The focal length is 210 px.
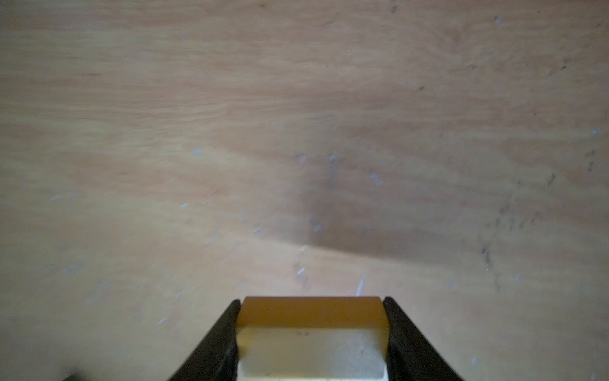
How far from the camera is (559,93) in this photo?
0.129m

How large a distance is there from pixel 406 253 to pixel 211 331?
0.379ft

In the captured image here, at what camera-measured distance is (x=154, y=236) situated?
0.556ft

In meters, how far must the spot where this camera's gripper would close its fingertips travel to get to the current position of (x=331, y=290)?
0.051

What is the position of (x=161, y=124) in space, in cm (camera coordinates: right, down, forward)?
(-12.2, -4.9, 17.6)

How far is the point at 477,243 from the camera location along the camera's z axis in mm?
130

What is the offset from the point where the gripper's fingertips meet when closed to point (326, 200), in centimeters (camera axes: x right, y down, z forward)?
(1.2, -4.3, 5.2)

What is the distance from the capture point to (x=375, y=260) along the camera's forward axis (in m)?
0.139

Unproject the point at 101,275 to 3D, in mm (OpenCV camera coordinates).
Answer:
(-171, 67, 176)

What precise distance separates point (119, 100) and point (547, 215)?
324 millimetres

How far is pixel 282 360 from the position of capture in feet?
0.256

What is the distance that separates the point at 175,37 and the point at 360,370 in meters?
0.247

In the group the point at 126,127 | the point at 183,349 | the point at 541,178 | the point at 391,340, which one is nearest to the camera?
the point at 391,340

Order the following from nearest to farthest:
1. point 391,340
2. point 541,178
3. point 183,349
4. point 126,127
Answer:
point 391,340 → point 541,178 → point 183,349 → point 126,127

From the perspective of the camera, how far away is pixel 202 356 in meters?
0.065

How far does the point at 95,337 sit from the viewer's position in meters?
0.173

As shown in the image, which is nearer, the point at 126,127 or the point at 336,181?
the point at 336,181

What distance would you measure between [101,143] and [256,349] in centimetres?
21.5

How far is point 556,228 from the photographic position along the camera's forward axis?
0.406 feet

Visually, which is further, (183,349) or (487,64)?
(183,349)

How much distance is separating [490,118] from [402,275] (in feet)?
0.352

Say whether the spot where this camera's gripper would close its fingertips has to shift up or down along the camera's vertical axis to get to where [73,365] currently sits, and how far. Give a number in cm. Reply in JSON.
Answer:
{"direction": "down", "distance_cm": 8.4}

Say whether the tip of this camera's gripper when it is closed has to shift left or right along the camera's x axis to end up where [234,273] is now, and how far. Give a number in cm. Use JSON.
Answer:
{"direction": "left", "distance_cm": 5.5}

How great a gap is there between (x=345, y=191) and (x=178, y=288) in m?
0.144

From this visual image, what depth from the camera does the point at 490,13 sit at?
0.139m

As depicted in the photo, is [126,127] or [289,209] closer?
[289,209]

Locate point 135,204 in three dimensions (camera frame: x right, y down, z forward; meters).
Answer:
(-0.142, 0.012, 0.175)
